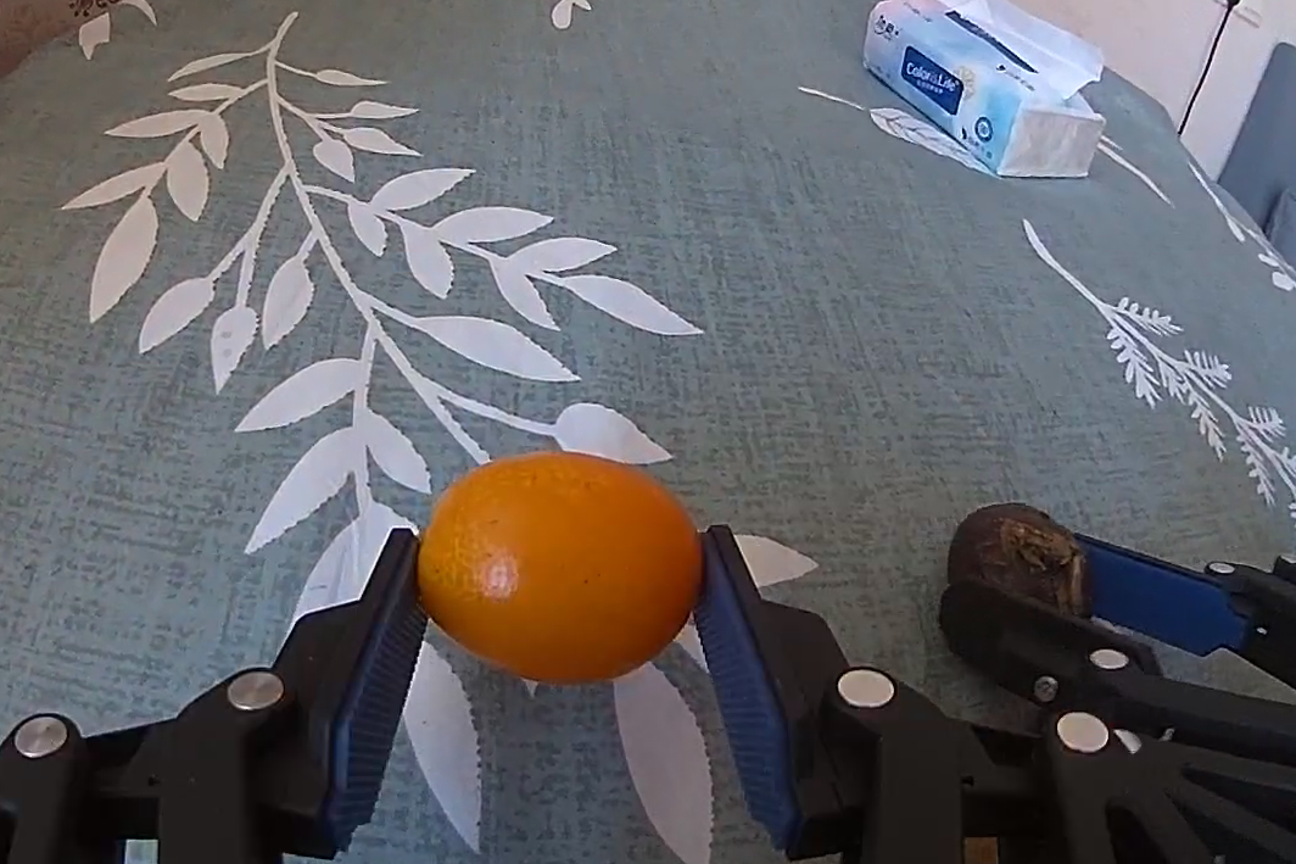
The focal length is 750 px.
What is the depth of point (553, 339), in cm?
20.7
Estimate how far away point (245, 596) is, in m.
0.140
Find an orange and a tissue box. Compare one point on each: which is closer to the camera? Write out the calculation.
Orange: pixel (557, 564), depth: about 10.1 cm
Tissue box: pixel (943, 65), depth: about 33.3 cm
Comparison: 10.1 < 33.3
Closer: orange
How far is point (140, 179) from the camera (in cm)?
22.5
